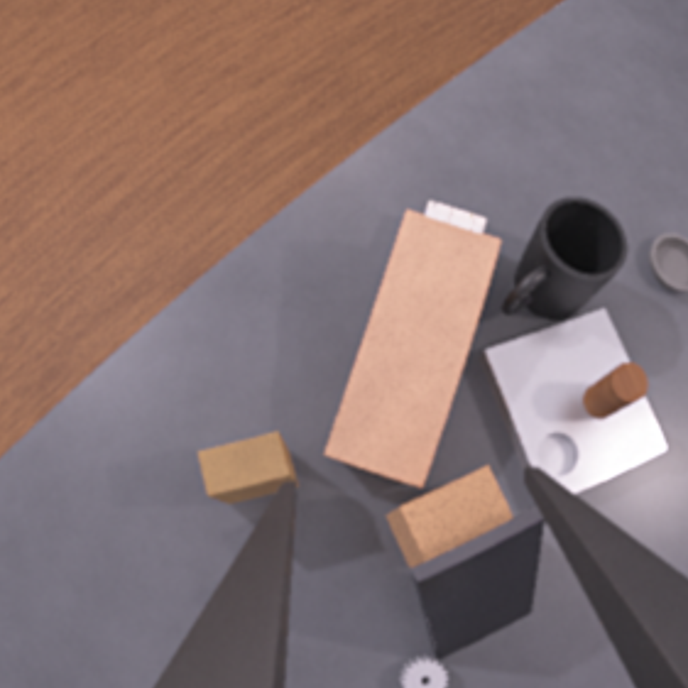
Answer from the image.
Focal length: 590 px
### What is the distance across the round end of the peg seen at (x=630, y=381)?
3.0 cm

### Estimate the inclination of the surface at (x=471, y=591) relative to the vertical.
32 deg

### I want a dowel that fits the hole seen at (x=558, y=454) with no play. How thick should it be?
3.4 cm

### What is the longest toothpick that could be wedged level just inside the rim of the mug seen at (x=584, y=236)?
6.4 cm

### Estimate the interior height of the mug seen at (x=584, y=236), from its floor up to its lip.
8.4 cm

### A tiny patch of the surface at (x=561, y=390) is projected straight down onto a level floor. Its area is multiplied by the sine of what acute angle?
90 deg

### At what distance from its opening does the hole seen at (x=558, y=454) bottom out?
1.2 cm

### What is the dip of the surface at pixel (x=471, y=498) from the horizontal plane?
0 deg

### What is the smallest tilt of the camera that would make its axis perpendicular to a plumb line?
71 deg

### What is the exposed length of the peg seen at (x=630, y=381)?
5.5 cm

